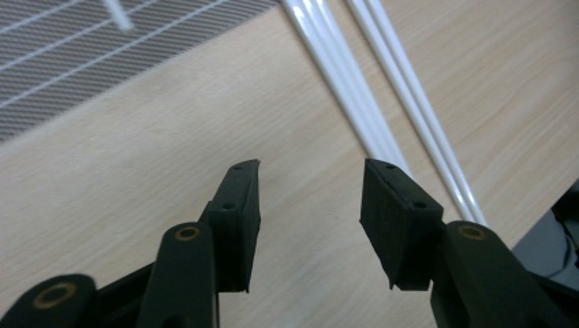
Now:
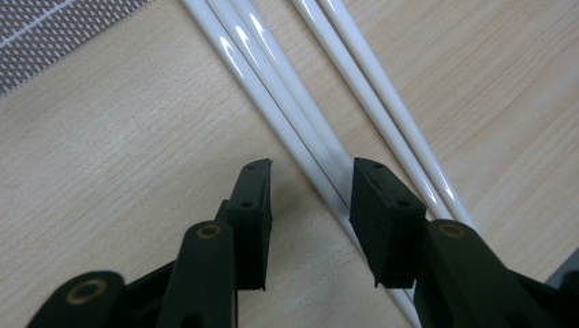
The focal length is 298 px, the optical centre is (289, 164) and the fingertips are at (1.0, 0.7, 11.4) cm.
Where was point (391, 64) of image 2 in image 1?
[420, 76]
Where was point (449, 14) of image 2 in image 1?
[459, 47]
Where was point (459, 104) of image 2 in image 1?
[463, 110]
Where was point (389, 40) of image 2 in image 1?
[420, 59]
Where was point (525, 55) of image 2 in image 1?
[505, 81]
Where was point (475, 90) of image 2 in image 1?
[474, 102]
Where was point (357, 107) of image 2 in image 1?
[397, 104]
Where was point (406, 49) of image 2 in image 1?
[430, 67]
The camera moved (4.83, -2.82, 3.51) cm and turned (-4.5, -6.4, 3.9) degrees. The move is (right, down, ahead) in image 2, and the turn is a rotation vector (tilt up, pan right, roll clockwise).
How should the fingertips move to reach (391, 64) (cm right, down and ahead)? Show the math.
In image 1: (420, 76)
Lens distortion: small
Corrected for the turn = (420, 76) rotated by (4.5, 6.4, -3.9) degrees = (459, 33)
Shift in x = 459 - 391 = 68 px
Pixels from centre = 459 - 289 = 170 px
Depth = (focal length * move right - pixels from centre * move ahead) / shift = (298 * 4.83 - 170 * 3.51) / 68 = (1439.34 - 596.7) / 68 = 842.64 / 68 = 12.4 cm
Right of the camera = (x - centre x) * depth / focal length = (391 - 289) * 12.4 / 298 = 4.2 cm
Down from the camera = (y - centre y) * depth / focal length = (64 - 164) * 12.4 / 298 = -4.2 cm
From the fingertips = (right, down, depth) - fingertips = (4.2, -4.2, 12.4) - (1.0, 0.7, 11.4) = (3.2, -4.9, 1.0) cm
Between the fingers? no
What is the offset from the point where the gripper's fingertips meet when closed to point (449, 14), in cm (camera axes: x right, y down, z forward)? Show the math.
In image 1: (459, 47)
Lens distortion: small
Corrected for the turn = (459, 47) rotated by (4.5, 6.4, -3.9) degrees = (504, -5)
Shift in x = 504 - 449 = 55 px
Pixels from centre = 504 - 289 = 215 px
Depth = (focal length * move right - pixels from centre * move ahead) / shift = (298 * 4.83 - 215 * 3.51) / 55 = (1439.34 - 754.65) / 55 = 684.69 / 55 = 12.4 cm
Right of the camera = (x - centre x) * depth / focal length = (449 - 289) * 12.4 / 298 = 6.7 cm
Down from the camera = (y - centre y) * depth / focal length = (14 - 164) * 12.4 / 298 = -6.2 cm
From the fingertips = (right, down, depth) - fingertips = (6.7, -6.2, 12.4) - (1.0, 0.7, 11.4) = (5.7, -6.9, 1.0) cm
Between the fingers? no
